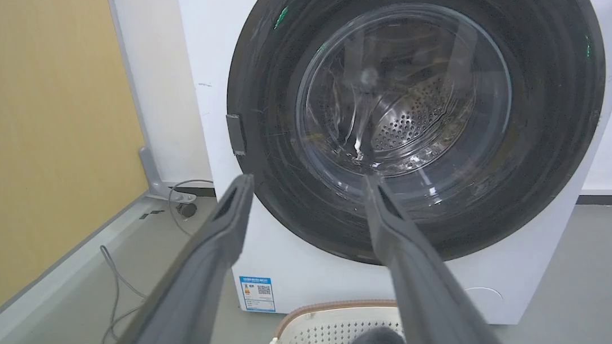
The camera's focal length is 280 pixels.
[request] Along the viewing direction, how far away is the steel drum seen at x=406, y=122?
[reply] ~452mm.
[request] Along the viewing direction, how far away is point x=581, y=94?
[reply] ~313mm.
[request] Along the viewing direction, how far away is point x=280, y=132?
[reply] ~428mm.
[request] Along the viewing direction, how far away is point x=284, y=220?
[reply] ~473mm.
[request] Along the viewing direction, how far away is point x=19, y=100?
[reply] ~646mm.
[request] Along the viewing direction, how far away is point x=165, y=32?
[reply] ~912mm.
